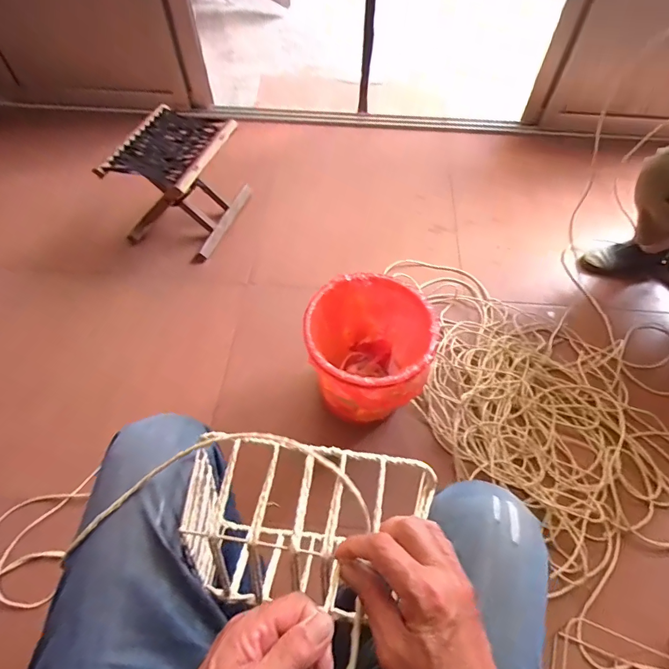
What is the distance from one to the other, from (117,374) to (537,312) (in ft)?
3.535

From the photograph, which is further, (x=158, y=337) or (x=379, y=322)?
(x=158, y=337)

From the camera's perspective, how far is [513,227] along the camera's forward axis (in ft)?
4.234

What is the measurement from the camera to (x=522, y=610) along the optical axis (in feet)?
1.186

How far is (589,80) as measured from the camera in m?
1.370

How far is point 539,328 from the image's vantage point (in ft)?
3.527

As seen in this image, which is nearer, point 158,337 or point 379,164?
point 158,337

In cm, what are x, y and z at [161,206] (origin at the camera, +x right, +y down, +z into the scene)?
(-48.9, -36.3, 118.8)

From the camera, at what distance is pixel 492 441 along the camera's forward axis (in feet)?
2.908

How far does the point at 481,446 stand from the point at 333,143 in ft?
3.960

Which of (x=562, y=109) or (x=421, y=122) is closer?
(x=562, y=109)

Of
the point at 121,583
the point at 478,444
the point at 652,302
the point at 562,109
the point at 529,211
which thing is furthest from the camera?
the point at 562,109

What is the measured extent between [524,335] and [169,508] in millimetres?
895

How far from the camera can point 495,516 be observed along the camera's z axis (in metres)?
0.395

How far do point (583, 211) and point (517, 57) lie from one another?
1.345 metres

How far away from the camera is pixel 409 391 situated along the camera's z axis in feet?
2.365

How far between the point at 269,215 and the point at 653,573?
122.7 centimetres

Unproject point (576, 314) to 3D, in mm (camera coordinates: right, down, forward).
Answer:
(625, -51, 1084)

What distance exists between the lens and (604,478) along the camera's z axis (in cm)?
85.6

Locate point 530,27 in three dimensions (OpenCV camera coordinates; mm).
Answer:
(933, -1466, 2001)

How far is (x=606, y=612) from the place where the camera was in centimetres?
74.1

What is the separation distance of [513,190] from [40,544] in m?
1.552

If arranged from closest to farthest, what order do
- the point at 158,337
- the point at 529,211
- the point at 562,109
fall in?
the point at 158,337 < the point at 529,211 < the point at 562,109
